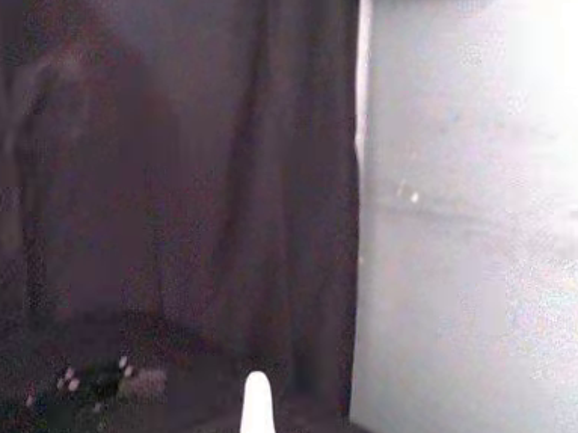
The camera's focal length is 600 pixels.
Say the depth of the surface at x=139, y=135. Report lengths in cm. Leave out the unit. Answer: 81.2
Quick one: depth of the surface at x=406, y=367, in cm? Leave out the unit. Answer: 93.2
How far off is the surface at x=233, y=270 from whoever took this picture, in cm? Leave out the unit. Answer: 92.2
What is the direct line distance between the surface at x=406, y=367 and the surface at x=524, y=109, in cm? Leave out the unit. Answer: 41.3
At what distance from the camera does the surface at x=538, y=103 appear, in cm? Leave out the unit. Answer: 75.1
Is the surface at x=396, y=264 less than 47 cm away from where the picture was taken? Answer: No.
